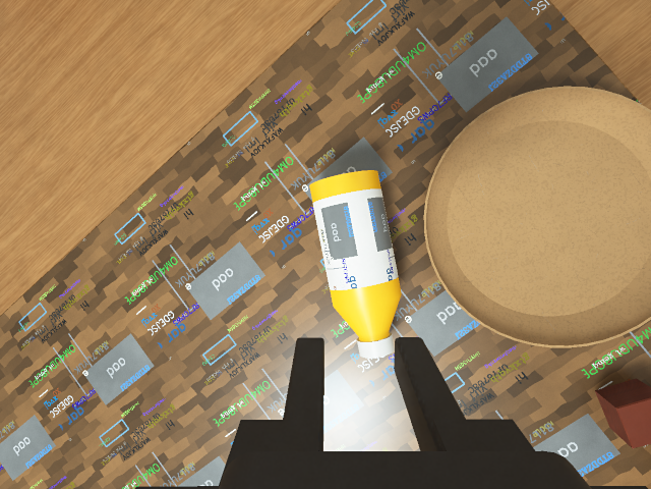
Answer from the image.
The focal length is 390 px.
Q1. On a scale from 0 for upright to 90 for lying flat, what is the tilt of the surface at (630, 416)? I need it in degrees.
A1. About 90 degrees.

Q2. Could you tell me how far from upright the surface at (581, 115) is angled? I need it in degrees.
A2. About 55 degrees.

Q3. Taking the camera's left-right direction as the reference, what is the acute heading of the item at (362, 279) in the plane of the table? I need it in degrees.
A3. About 79 degrees.

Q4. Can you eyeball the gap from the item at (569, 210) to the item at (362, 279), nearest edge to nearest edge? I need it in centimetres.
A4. About 2.7 cm.

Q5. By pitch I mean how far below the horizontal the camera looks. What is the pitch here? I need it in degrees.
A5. About 80 degrees.

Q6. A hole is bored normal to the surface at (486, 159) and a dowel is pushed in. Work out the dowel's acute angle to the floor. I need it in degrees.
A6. About 90 degrees.

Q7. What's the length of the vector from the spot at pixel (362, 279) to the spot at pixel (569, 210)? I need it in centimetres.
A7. About 18.2 cm.

